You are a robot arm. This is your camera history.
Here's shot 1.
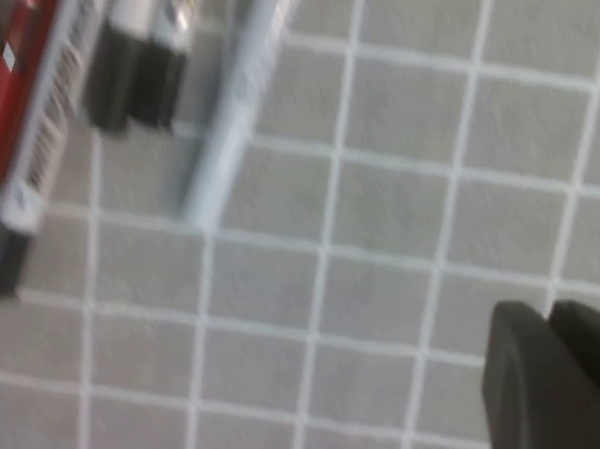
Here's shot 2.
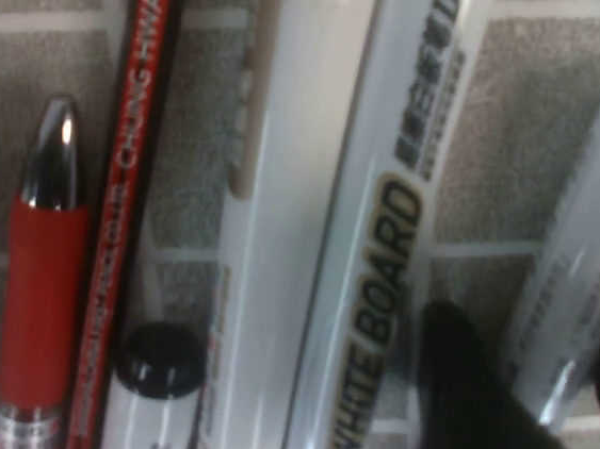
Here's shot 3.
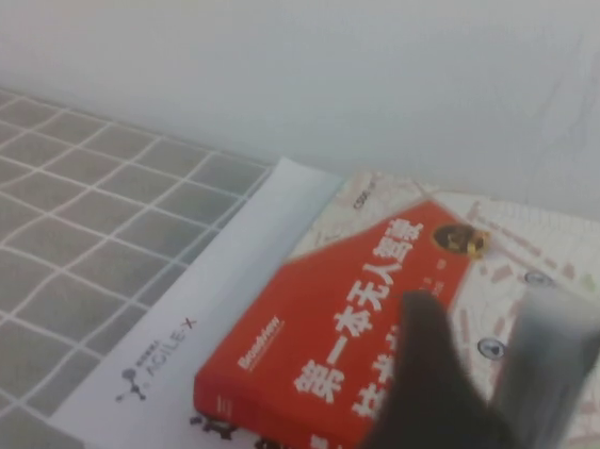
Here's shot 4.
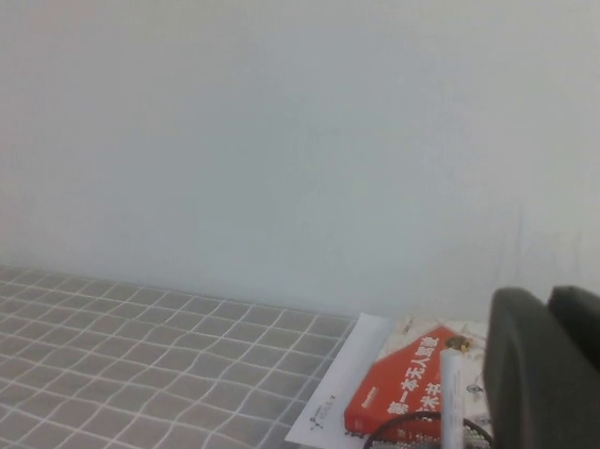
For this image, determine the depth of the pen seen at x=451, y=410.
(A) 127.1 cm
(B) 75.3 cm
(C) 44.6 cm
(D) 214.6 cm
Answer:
C
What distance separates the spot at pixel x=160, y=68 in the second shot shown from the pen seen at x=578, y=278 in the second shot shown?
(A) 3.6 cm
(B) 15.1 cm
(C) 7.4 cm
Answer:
C
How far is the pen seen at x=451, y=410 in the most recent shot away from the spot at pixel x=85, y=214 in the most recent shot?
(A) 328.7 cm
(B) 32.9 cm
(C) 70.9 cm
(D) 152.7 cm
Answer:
C
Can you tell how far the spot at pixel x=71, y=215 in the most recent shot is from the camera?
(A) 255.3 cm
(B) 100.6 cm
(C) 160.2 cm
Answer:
B
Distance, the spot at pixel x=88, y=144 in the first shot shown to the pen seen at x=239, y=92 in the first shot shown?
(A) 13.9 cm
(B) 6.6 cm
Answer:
B
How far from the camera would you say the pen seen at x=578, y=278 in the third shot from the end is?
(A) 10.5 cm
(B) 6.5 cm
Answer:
A
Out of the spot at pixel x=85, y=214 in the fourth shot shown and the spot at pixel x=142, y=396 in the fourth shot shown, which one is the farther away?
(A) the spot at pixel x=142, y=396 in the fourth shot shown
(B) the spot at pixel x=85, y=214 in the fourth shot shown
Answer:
B
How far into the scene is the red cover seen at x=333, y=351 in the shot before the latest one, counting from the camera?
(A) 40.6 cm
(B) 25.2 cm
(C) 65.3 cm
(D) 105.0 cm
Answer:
B
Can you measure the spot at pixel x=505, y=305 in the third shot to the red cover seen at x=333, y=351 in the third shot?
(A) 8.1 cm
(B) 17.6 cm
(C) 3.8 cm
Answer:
A
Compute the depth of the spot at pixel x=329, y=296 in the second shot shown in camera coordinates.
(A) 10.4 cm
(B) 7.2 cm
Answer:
A
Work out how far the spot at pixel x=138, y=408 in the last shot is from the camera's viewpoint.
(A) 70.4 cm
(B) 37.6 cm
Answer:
A
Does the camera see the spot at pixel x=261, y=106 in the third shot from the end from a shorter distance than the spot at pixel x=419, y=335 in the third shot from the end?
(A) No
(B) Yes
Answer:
B
